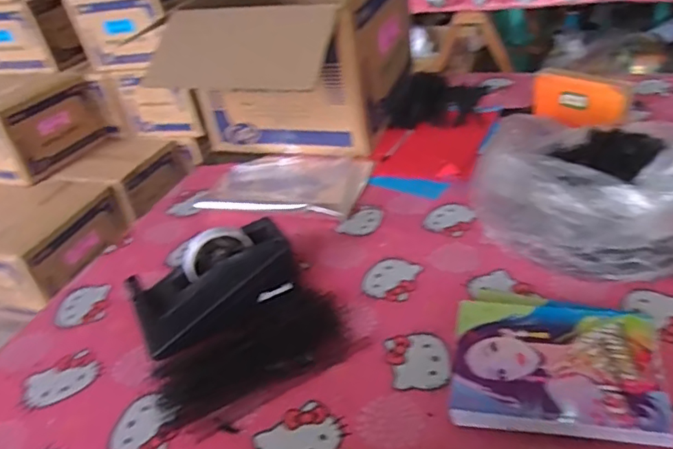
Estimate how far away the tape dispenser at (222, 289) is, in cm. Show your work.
Opposite edges: (137, 318), (289, 241)
True span ≈ 21.0 cm
Span in the image = √((289 - 137)² + (318 - 241)²) = 170 px
Focal length ≈ 550 px
Distance from the camera = focal length · true span / span in the image = 550 · 21.0 / 170 = 67.9 cm
